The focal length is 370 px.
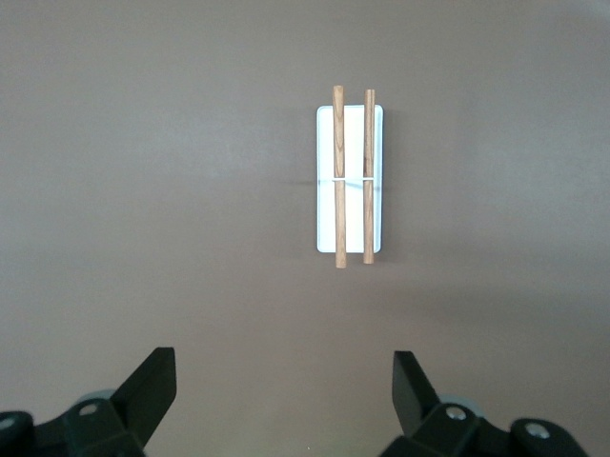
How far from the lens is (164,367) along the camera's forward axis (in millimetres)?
140

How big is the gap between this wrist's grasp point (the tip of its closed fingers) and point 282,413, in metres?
0.582

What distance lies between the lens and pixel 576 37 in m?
0.564

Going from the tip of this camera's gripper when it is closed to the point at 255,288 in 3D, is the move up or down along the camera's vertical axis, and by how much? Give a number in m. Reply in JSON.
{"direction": "down", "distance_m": 0.036}

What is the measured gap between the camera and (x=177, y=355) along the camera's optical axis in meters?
0.683

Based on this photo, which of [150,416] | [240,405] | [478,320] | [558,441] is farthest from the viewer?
[240,405]

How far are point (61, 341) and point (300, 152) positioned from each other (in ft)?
1.896

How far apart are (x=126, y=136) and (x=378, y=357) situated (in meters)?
0.590

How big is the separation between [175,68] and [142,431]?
629mm

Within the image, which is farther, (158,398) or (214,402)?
(214,402)

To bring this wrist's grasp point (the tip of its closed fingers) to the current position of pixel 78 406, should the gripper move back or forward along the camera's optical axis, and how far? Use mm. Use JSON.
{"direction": "back", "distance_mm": 37}

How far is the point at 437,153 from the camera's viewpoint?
60.2 cm

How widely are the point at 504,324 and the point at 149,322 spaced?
2.067ft

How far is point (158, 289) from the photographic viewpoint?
671mm

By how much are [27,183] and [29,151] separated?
0.187 ft

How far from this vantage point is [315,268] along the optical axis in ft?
2.104

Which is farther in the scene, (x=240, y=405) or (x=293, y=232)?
(x=240, y=405)

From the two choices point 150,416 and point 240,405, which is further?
point 240,405

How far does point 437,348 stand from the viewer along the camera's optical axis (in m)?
0.637

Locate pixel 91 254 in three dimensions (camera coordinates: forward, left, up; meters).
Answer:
(0.675, 0.397, -0.041)

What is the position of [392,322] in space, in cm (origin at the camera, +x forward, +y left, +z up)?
(63.9, -14.6, -15.6)

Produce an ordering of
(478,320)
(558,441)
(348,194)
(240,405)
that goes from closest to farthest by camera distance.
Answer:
(558,441) → (348,194) → (478,320) → (240,405)

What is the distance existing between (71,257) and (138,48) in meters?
0.394

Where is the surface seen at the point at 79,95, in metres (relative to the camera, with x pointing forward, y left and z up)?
(0.643, 0.401, 0.241)

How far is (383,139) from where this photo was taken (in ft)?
1.992

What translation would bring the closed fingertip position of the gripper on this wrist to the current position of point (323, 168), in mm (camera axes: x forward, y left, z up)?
(453, -36, 170)

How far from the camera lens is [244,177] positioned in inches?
25.00
